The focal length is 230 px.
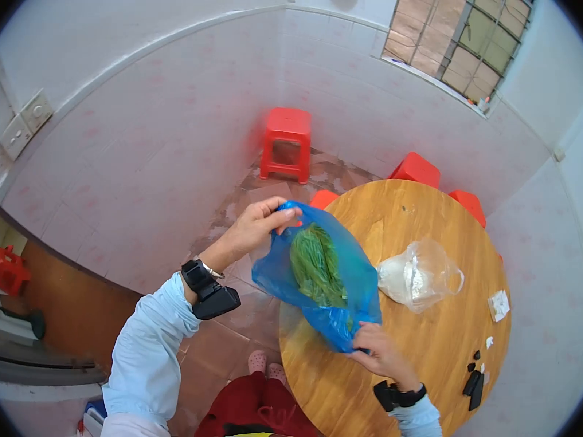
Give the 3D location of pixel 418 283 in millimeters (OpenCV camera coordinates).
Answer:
(423, 214, 638)

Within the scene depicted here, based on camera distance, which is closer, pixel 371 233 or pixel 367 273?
pixel 367 273

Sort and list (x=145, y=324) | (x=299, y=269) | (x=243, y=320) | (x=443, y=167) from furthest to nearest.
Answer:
(x=443, y=167) → (x=243, y=320) → (x=299, y=269) → (x=145, y=324)

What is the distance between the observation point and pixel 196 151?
1.022 m

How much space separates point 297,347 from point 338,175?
147.8 cm

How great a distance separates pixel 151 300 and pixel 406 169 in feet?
4.864

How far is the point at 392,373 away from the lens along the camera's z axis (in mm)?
282

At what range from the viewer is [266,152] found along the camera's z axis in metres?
1.582

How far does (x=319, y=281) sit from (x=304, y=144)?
106.7 centimetres

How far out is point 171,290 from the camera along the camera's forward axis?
26.6 centimetres

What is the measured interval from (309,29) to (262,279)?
1.446 meters

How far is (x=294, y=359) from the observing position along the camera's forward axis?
54.1 centimetres

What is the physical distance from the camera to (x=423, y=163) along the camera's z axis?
1.386m

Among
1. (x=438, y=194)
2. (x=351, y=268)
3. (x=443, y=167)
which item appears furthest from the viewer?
(x=443, y=167)

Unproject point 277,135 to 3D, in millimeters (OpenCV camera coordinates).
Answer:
(-92, -544, 1396)

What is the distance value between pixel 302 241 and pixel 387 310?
1.181ft

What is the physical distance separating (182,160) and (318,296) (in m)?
0.856

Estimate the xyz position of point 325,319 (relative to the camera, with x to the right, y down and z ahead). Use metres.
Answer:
(0.051, 0.153, 0.313)

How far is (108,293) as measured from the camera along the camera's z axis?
0.721 m

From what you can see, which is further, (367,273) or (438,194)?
(438,194)

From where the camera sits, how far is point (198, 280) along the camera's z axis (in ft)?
0.915

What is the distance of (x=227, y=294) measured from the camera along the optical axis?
287 mm

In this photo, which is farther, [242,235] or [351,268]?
[351,268]
